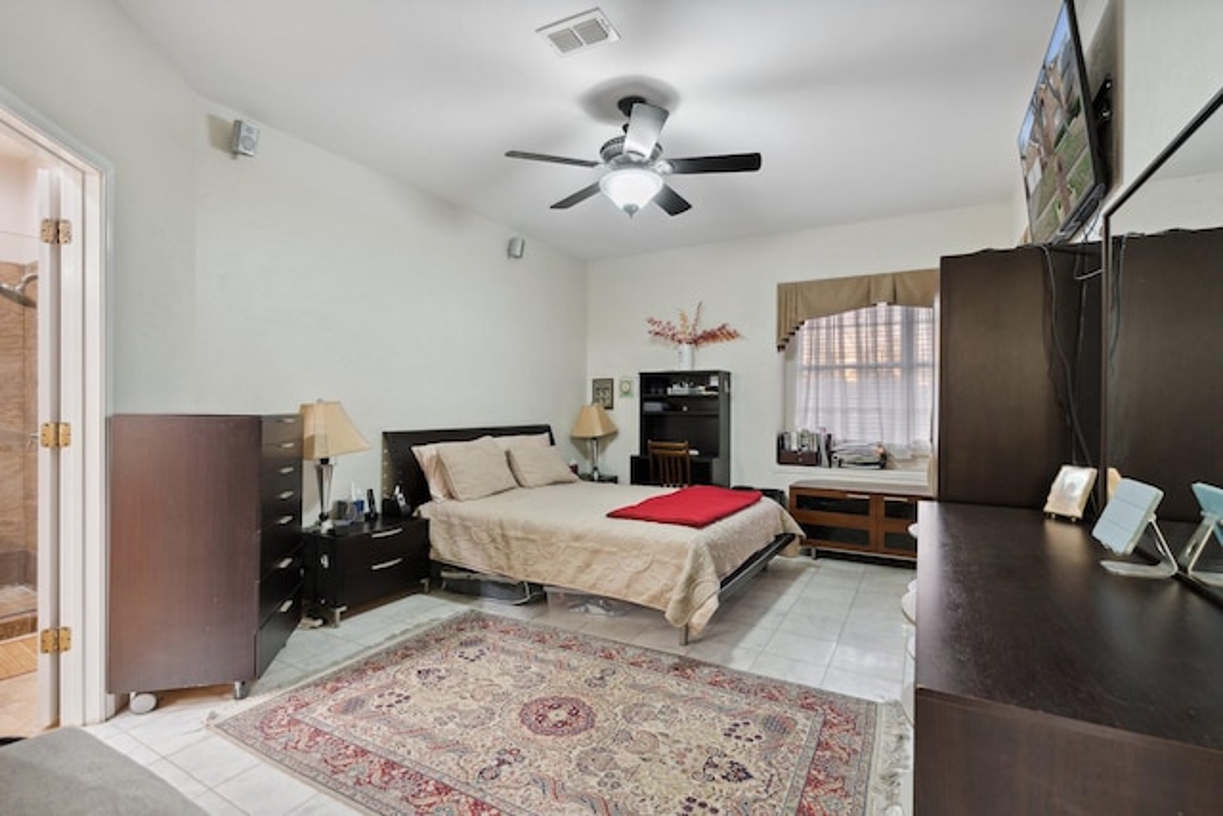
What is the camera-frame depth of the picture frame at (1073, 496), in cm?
168.8
